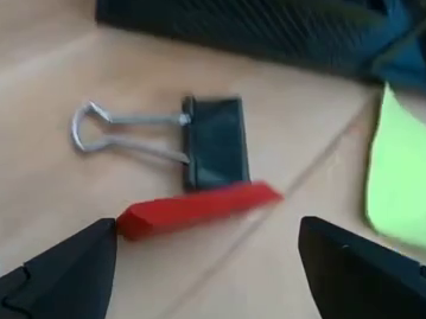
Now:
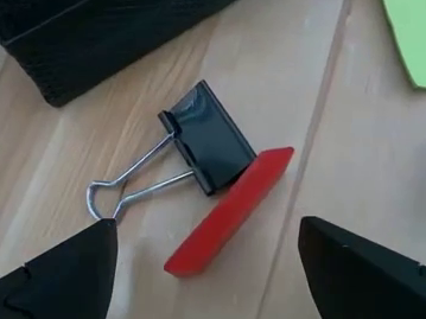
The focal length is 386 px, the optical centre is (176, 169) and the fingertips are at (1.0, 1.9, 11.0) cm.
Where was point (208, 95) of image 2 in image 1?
[236, 113]
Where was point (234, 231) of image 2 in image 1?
[188, 227]
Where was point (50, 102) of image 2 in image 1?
[98, 11]
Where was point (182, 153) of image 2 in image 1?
[185, 141]
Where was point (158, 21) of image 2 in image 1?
[230, 26]
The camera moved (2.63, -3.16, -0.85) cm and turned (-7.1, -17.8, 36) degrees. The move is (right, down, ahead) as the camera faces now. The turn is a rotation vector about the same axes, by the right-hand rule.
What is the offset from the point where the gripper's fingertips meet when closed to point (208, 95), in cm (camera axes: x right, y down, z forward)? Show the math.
Same point in image 1: (236, 113)
Lens distortion: small
With the camera's turn undone = (236, 113) rotated by (7.1, 17.8, -36) degrees = (297, -8)
Parallax in y = -8 - 95 = -103 px
Pixels from centre = -8 - 169 = -177 px
Depth = (focal length * move down - pixels from centre * move ahead) / parallax = (386 * (-3.16) - (-177) * (-0.85)) / (-103) = (-1219.76 - 150.45) / (-103) = -1370.21 / (-103) = 13.3 cm
Right of the camera = (x - centre x) * depth / focal length = (208 - 176) * 13.3 / 386 = 1.1 cm
Down from the camera = (y - centre y) * depth / focal length = (95 - 169) * 13.3 / 386 = -2.5 cm
Offset = (right, down, depth) - fingertips = (1.1, -2.5, 13.3) - (1.0, 1.9, 11.0) = (0.1, -4.4, 2.3) cm
Between the fingers? no
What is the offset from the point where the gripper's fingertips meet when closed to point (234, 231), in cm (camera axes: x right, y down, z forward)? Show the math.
Same point in image 1: (188, 227)
Lens distortion: small
With the camera's turn undone = (188, 227) rotated by (7.1, 17.8, -36) degrees = (324, 126)
Parallax in y = 126 - 231 = -105 px
Pixels from centre = 126 - 169 = -43 px
Depth = (focal length * move down - pixels from centre * move ahead) / parallax = (386 * (-3.16) - (-43) * (-0.85)) / (-105) = (-1219.76 - 36.55) / (-105) = -1256.31 / (-105) = 12.0 cm
Right of the camera = (x - centre x) * depth / focal length = (234 - 176) * 12.0 / 386 = 1.8 cm
Down from the camera = (y - centre y) * depth / focal length = (231 - 169) * 12.0 / 386 = 1.9 cm
Offset = (right, down, depth) - fingertips = (1.8, 1.9, 12.0) - (1.0, 1.9, 11.0) = (0.8, 0.0, 1.0) cm
Between the fingers? maybe
